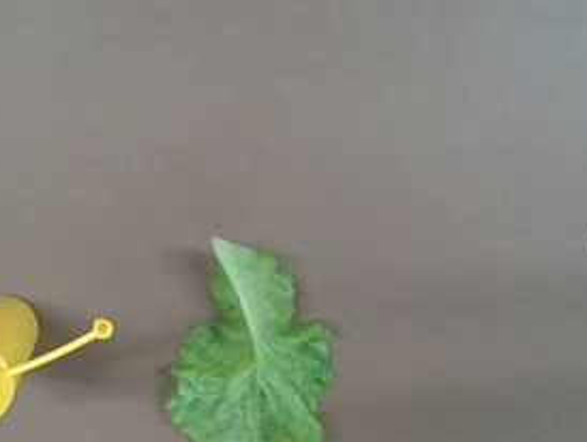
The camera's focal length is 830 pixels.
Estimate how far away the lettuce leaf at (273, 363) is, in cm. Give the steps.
Actual size ≈ 10.7 cm
Edges: (184, 337), (330, 381)
Size in the image = √((330 - 184)² + (381 - 337)²) = 152 px
Distance from the camera = focal length · actual size / size in the image = 830 · 10.7 / 152 = 58.4 cm
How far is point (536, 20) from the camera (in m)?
0.54
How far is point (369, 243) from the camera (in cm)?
57.0
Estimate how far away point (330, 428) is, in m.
0.60
